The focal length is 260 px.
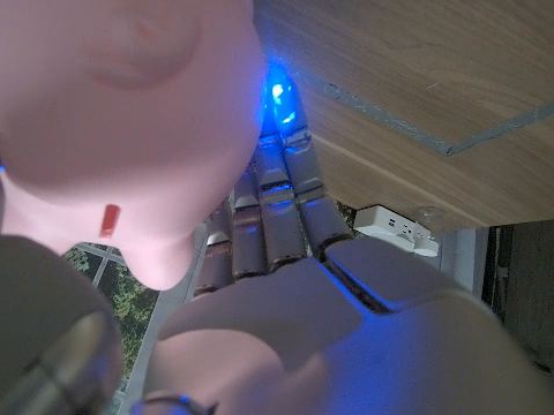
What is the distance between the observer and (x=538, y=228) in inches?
62.99

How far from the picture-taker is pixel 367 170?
1.591 ft

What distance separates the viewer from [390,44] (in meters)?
0.279

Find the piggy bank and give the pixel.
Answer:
[121, 127]

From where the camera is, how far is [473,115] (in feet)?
1.087

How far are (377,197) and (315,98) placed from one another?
272mm

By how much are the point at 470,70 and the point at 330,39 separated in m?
0.135

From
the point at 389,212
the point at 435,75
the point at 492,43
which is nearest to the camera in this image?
the point at 492,43

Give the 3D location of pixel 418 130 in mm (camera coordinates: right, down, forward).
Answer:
(178, -91, 372)

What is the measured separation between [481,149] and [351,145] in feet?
0.505

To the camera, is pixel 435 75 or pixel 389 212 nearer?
pixel 435 75

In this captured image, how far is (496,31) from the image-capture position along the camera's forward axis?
9.90 inches

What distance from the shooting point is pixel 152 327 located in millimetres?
438

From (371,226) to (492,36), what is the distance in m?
0.376

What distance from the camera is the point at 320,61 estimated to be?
1.031 ft

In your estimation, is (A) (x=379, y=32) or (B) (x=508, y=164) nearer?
(A) (x=379, y=32)

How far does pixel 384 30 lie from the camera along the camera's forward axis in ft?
0.881

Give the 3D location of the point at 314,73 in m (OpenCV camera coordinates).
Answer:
(0.042, -0.151, 0.331)
